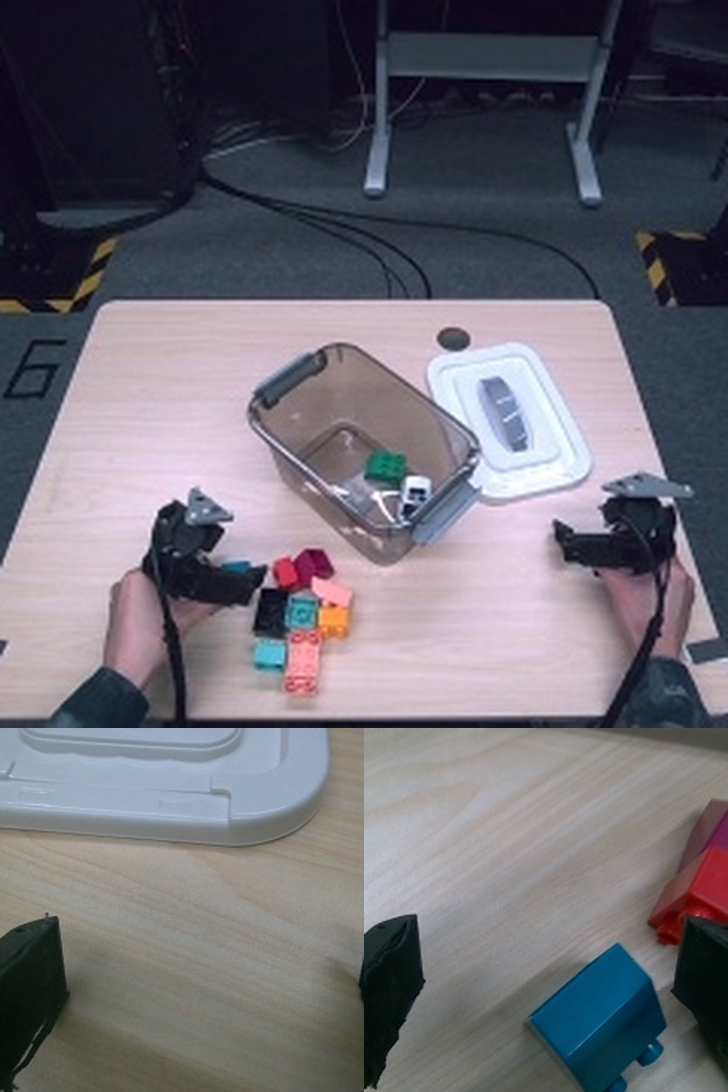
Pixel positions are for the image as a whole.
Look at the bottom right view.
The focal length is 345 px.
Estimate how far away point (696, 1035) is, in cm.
11.7
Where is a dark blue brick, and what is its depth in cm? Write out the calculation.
Position in the image: (600, 1019)
Opposite edges: (564, 1064), (653, 988)
Size in pixels = √((653 - 564)² + (1064 - 988)²) = 117 px
Actual size ≈ 3.2 cm
Distance from the camera = focal length × actual size / size in pixels = 345 × 3.2 / 117 = 9.4 cm
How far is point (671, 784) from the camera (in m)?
0.150
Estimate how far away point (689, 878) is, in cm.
10.6
